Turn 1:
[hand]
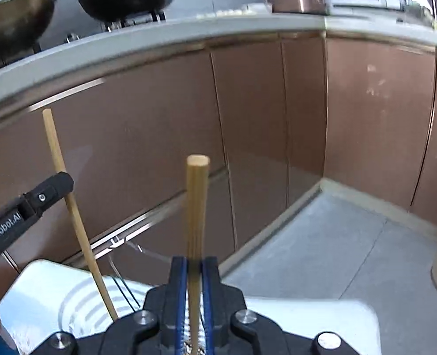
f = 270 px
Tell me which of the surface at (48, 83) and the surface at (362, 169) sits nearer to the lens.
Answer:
surface at (48, 83)
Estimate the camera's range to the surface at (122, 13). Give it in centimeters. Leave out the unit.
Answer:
63.4
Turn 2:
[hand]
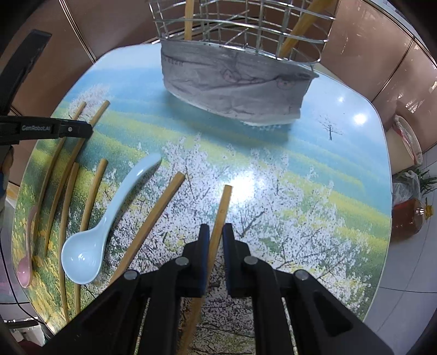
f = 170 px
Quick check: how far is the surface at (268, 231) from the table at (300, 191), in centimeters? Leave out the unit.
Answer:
4.2
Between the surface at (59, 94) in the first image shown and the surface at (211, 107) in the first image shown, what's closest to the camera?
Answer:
surface at (59, 94) in the first image shown
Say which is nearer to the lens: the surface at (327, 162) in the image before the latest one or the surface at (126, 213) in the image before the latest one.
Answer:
surface at (126, 213) in the image before the latest one
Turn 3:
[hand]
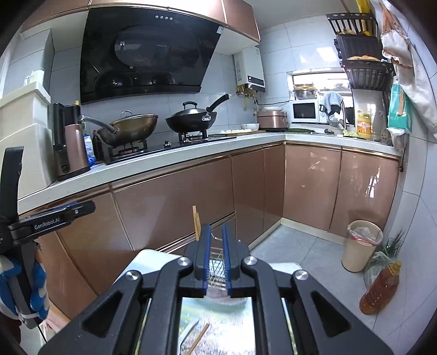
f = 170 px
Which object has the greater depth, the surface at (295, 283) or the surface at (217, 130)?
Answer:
surface at (217, 130)
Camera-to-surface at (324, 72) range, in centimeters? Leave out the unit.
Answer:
111.5
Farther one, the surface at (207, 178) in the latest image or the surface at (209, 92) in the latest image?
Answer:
surface at (209, 92) in the latest image
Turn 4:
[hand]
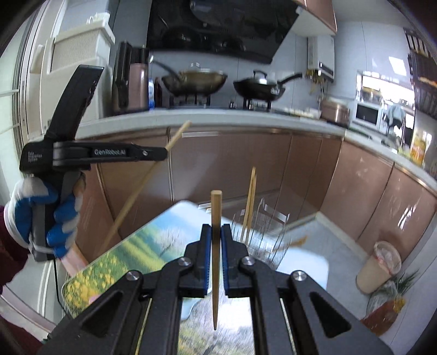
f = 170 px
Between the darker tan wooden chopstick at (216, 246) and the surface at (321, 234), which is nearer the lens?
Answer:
darker tan wooden chopstick at (216, 246)
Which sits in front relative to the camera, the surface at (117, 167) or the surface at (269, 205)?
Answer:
surface at (117, 167)
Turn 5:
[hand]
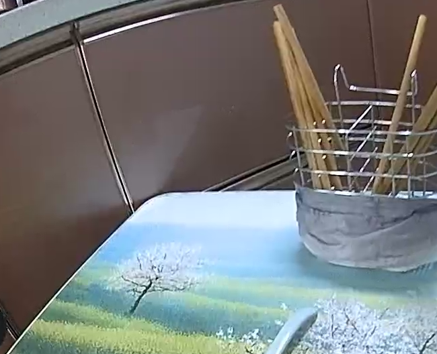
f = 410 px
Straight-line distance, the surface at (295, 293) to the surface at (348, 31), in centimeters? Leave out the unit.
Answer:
58.5
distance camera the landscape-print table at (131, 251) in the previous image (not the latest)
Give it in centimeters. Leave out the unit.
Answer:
41.9
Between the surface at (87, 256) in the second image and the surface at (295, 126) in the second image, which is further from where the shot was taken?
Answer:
surface at (295, 126) in the second image
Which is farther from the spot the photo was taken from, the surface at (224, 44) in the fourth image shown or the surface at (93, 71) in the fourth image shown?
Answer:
surface at (224, 44) in the fourth image shown
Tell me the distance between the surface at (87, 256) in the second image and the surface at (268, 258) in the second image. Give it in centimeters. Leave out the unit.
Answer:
14.3
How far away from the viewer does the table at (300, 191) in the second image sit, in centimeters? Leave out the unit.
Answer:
12.1
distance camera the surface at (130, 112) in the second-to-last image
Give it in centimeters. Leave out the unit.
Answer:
47.0
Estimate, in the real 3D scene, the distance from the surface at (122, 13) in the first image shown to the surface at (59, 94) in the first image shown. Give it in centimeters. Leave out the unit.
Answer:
41.8
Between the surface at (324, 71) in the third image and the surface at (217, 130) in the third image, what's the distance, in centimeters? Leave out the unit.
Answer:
125.2
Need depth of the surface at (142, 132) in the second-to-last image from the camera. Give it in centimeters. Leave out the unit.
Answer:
47.8
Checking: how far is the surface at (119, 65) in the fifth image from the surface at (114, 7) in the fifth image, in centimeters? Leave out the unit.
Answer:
8.6
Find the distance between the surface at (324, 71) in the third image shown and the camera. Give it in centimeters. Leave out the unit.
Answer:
109.6
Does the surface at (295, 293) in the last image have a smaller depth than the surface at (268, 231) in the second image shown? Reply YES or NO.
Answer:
NO
